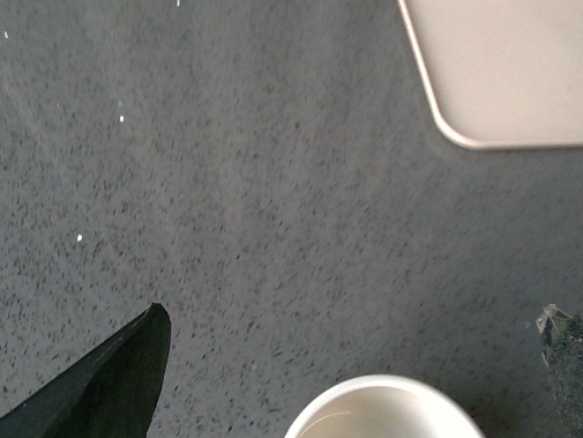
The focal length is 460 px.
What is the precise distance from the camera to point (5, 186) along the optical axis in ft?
1.024

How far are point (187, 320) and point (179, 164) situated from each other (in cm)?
11.4

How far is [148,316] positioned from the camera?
9.4cm

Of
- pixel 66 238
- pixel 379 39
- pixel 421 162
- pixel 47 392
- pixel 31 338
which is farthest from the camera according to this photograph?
pixel 379 39

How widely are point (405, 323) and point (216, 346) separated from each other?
120 mm

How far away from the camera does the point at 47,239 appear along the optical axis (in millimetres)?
297

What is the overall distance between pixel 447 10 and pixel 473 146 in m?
0.174

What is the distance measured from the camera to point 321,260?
0.307 meters

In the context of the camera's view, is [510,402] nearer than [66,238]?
Yes

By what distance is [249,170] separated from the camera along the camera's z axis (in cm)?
33.6

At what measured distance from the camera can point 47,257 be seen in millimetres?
292

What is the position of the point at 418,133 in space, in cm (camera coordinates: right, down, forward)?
(10.2, -6.9, 36.7)

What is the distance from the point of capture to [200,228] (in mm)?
310

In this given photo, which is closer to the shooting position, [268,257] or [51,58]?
[268,257]

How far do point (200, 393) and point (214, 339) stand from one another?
0.103ft

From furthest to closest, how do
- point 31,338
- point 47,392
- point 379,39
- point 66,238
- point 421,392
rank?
point 379,39, point 66,238, point 31,338, point 421,392, point 47,392

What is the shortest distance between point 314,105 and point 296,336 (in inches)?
7.34

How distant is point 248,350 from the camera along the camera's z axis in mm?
277

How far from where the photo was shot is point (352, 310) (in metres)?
0.294

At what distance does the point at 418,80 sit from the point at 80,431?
38.8 centimetres

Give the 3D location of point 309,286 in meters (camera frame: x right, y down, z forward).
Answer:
(0.012, 0.043, 0.298)

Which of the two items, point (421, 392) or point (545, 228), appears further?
point (545, 228)

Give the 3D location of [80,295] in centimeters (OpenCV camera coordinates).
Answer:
(-12.8, 4.6, 28.2)
